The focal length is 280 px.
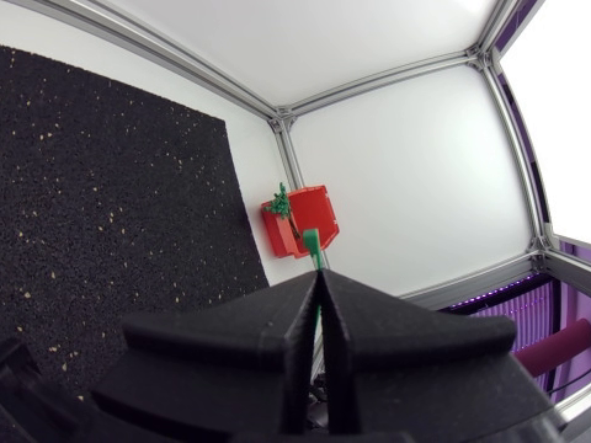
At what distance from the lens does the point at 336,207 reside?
905 millimetres

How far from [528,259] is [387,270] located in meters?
0.498

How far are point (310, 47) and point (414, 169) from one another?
1.595 feet

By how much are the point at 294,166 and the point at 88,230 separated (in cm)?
73.7

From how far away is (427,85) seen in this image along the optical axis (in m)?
0.758

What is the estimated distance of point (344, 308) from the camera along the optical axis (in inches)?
2.41

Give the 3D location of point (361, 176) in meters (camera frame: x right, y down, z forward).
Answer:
(0.210, -0.143, 0.867)

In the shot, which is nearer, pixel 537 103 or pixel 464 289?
pixel 537 103

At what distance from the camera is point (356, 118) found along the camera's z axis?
0.850 m

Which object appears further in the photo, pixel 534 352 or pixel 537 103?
pixel 534 352

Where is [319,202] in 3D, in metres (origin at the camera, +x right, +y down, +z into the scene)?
(0.068, -0.054, 0.793)

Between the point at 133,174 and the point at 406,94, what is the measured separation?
819 mm

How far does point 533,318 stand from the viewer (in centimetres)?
200.9

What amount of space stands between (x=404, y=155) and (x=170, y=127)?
2.260ft

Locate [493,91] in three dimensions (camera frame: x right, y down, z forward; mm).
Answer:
(641, -417, 671)

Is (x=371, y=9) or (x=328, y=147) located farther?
(x=328, y=147)

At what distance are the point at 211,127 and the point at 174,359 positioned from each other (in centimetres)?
53.4

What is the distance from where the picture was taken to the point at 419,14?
0.478 metres

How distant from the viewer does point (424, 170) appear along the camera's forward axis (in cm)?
79.9

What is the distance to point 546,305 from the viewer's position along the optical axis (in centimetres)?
194.4

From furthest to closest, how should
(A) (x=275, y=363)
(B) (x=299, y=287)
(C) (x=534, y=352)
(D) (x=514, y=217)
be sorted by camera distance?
(C) (x=534, y=352), (D) (x=514, y=217), (B) (x=299, y=287), (A) (x=275, y=363)

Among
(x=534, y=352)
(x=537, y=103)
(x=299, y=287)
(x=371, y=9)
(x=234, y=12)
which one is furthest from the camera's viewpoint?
(x=534, y=352)

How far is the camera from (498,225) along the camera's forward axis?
2.406 feet
